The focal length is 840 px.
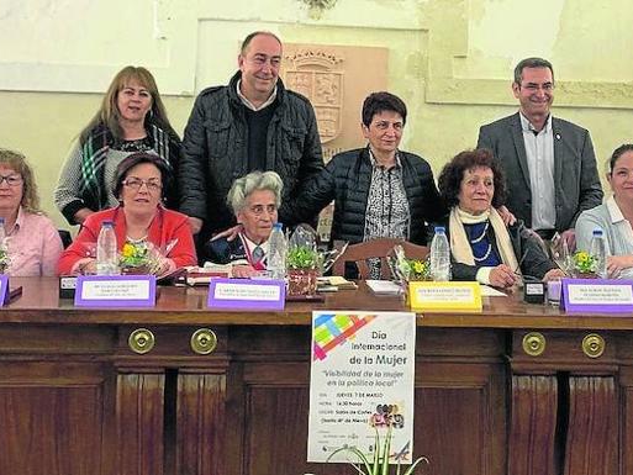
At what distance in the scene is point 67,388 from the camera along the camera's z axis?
2.25 meters

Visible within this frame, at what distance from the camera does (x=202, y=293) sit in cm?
256

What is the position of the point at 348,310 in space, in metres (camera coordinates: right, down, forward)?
(0.09, 0.20, 2.25)

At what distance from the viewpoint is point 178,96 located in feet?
16.3

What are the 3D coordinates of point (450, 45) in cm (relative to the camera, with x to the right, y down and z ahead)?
(81, -116, 506)

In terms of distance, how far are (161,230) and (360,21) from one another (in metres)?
2.46

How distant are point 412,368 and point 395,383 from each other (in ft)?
0.20

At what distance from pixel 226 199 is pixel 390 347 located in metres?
1.58

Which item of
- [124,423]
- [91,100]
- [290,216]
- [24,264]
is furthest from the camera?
[91,100]

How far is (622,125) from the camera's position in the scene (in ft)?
17.2

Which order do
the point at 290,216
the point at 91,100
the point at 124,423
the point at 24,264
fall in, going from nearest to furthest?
the point at 124,423 → the point at 24,264 → the point at 290,216 → the point at 91,100

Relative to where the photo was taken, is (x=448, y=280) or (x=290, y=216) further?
(x=290, y=216)

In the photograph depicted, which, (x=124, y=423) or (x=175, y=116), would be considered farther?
(x=175, y=116)

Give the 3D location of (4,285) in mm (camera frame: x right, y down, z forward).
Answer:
(-828, 128, 2232)

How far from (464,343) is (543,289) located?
13.0 inches

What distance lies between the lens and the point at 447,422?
231 centimetres

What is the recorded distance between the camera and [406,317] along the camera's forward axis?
7.25 ft

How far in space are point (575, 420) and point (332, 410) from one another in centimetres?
66

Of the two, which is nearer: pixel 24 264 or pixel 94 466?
pixel 94 466

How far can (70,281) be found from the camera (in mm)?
2340

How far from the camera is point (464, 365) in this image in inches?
90.7

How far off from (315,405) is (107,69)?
327 centimetres

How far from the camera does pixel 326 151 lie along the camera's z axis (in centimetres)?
506
